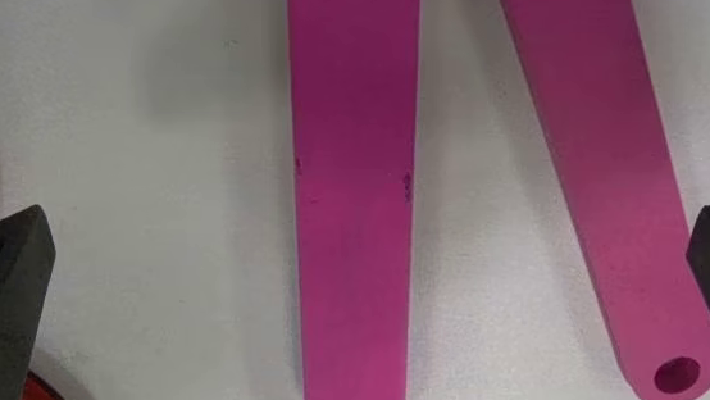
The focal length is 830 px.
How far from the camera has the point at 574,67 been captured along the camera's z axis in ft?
0.45

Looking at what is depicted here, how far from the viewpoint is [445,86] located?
5.61 inches

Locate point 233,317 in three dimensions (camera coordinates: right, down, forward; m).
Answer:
(-0.024, 0.023, 0.160)

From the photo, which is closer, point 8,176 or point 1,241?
point 1,241

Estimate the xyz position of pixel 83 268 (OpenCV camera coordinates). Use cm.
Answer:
(-5.1, 1.3, 15.3)

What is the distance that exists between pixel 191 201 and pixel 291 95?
31 mm

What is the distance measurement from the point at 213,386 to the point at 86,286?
0.03m

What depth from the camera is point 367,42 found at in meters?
0.13

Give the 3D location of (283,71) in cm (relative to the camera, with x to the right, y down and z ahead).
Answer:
(-1.2, -2.1, 14.0)

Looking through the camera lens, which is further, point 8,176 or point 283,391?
point 283,391

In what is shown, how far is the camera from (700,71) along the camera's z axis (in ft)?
0.47

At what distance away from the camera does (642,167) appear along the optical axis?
0.473 feet

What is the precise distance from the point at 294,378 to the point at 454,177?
5.3cm

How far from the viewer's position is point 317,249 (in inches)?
5.63

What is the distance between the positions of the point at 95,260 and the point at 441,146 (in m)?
0.07

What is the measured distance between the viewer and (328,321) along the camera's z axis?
0.15 meters

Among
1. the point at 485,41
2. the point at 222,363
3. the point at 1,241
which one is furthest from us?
the point at 222,363

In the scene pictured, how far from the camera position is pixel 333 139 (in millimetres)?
135

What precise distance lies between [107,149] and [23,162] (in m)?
0.01

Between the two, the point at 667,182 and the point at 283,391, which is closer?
the point at 667,182

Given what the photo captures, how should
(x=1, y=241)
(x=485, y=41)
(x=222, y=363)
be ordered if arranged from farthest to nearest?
(x=222, y=363) > (x=485, y=41) > (x=1, y=241)

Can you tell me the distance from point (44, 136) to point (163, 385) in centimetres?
5.6

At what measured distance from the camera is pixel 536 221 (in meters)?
0.15
